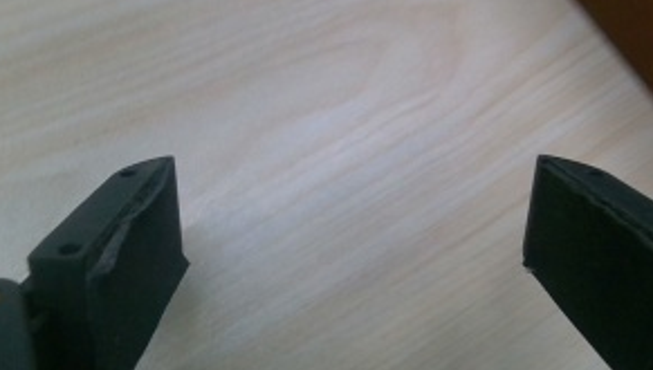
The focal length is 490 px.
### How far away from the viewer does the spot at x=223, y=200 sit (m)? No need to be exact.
0.13 metres

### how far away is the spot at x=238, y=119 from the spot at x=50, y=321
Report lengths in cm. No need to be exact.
8 centimetres

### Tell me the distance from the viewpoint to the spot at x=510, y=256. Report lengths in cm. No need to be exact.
14 centimetres

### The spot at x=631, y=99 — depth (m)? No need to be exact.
0.16 metres

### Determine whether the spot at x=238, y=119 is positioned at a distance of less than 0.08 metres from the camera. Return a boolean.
false

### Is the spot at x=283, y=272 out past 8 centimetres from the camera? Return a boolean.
true

